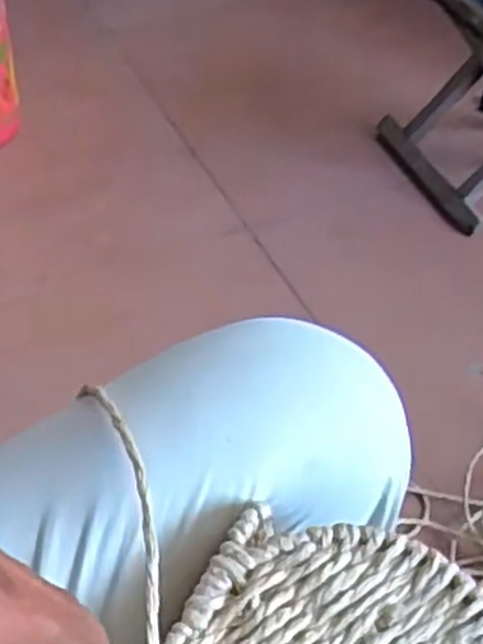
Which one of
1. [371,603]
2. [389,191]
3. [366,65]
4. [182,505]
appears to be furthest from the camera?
[366,65]

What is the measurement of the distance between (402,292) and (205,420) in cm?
79.7

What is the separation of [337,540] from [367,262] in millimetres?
844

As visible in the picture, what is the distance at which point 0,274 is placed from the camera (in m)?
1.134

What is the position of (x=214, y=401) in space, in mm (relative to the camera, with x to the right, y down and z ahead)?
(-11, 32, 336)

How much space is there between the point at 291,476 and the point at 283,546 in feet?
0.124

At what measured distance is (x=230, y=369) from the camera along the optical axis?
13.69 inches

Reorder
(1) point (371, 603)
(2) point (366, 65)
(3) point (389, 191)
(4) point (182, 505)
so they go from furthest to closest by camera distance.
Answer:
(2) point (366, 65) → (3) point (389, 191) → (4) point (182, 505) → (1) point (371, 603)

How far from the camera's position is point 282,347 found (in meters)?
0.363

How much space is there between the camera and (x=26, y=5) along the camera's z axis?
1517 mm

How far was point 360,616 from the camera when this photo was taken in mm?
284

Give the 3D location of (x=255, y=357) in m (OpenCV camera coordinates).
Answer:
(0.006, 0.015, 0.353)

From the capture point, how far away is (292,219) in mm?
1161

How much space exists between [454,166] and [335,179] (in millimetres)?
189

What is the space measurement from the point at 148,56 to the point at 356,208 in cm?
48.2

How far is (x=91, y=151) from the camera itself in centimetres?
132.4

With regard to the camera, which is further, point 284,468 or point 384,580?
point 284,468

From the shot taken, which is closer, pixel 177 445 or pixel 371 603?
pixel 371 603

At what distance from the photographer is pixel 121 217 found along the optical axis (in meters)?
1.216

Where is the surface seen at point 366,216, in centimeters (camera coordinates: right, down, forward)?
(16.6, -13.6, 117.5)

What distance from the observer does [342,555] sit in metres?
0.300

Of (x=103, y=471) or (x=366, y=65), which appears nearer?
(x=103, y=471)

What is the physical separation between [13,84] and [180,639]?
1.179 meters
